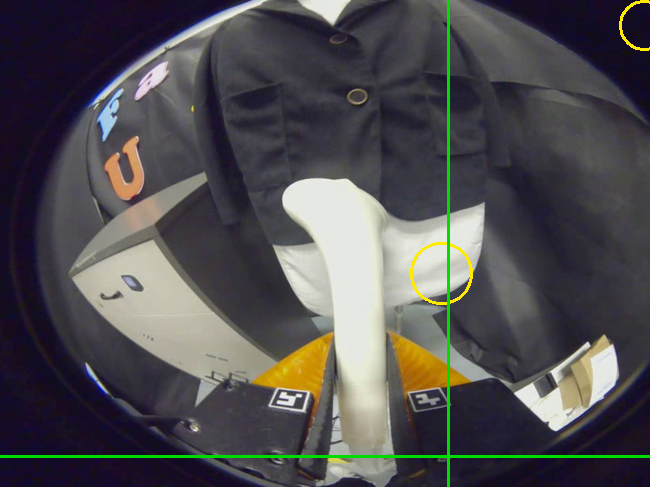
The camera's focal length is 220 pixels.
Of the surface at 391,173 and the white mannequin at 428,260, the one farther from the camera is the white mannequin at 428,260.
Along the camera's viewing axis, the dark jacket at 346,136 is 8.8 inches out.
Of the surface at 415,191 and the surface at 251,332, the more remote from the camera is the surface at 251,332.
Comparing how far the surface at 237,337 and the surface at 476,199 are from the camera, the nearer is the surface at 476,199.
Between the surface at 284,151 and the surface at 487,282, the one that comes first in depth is the surface at 284,151.
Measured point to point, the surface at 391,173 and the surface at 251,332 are 14.5 inches apart.
